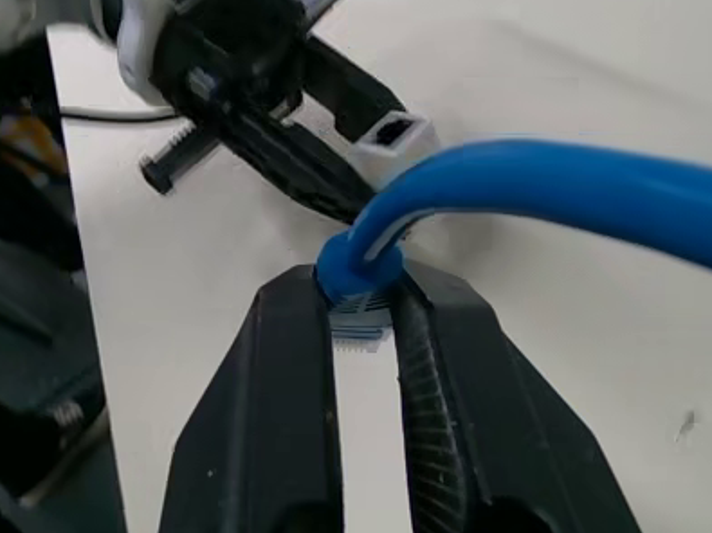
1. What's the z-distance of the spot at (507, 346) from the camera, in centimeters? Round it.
Around 8 centimeters
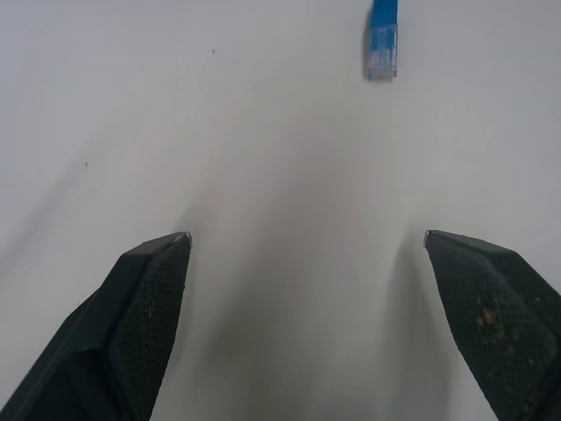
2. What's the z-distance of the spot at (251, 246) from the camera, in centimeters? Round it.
Around 11 centimeters
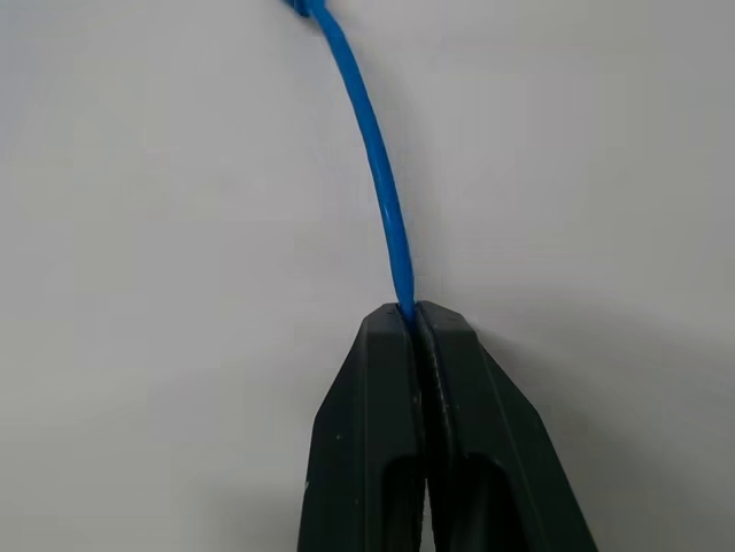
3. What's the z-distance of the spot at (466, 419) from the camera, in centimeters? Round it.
Around 6 centimeters
